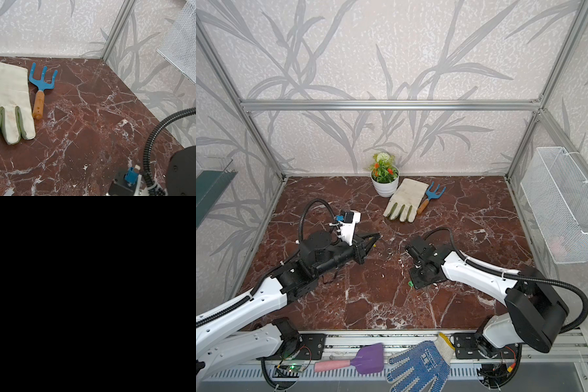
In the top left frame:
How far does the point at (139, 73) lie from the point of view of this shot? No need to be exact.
Estimated at 0.80 m.

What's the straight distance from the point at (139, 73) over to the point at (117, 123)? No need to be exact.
About 0.33 m, straight-line.

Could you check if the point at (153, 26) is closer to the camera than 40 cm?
No.

